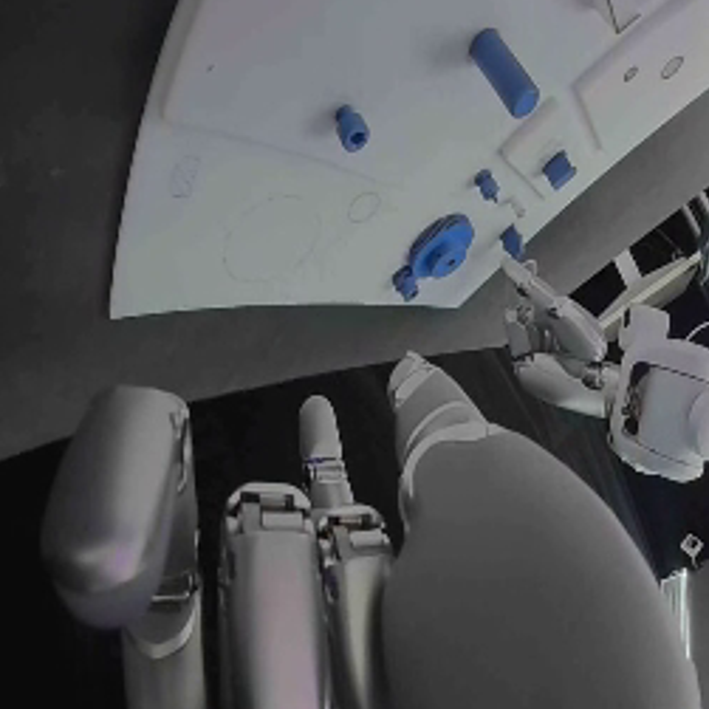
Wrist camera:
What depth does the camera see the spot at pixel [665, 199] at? About 18.9 inches
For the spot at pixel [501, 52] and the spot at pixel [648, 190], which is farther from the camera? The spot at pixel [648, 190]
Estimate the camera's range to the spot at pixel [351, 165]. About 7.8 inches
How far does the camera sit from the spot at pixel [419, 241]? About 12.1 inches
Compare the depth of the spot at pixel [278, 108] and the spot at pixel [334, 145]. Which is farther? The spot at pixel [334, 145]
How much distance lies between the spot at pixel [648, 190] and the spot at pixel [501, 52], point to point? About 17.8 inches
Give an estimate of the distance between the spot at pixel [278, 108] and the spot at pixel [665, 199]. About 24.9 inches
